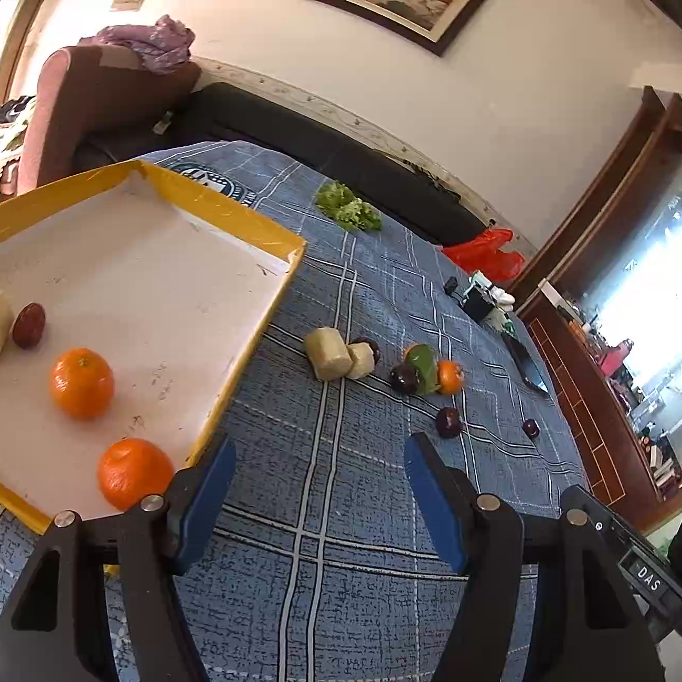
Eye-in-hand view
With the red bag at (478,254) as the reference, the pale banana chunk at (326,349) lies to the left in the picture.
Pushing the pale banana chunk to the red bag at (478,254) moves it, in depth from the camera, farther
